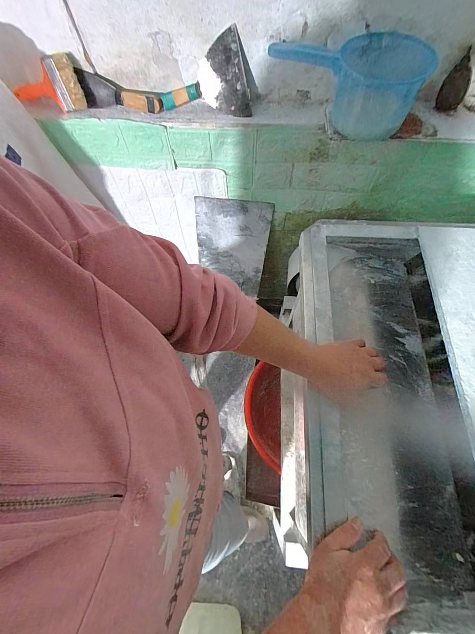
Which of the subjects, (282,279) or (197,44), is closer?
(197,44)

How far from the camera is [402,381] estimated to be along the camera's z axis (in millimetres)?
507

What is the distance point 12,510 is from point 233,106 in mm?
715

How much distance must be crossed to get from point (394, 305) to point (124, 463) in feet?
1.884

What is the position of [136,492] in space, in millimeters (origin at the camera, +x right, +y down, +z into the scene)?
(-75, 130, 205)

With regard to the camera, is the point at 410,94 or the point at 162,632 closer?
the point at 162,632

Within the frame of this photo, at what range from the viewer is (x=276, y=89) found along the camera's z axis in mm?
609

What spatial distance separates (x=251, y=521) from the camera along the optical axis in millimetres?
1088

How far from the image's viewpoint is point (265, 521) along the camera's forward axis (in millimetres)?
1102

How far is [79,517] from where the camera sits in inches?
6.42

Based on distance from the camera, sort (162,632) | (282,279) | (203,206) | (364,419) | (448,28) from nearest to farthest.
(162,632)
(364,419)
(448,28)
(203,206)
(282,279)

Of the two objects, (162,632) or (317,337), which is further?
(317,337)

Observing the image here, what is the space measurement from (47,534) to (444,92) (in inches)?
35.32

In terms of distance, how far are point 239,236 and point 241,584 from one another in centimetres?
131.2

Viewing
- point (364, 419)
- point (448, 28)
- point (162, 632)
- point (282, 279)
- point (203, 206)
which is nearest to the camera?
point (162, 632)

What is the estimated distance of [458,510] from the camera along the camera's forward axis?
1.446ft

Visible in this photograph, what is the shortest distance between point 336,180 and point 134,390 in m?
0.724

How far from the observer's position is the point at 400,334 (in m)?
0.552

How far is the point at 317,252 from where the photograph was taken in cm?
55.3

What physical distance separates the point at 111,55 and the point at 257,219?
1.565ft

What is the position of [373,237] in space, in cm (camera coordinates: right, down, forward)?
(28.2, -16.5, 57.6)

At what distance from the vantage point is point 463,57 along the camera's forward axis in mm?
539

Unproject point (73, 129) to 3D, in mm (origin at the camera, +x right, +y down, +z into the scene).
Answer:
(-378, -432, 638)
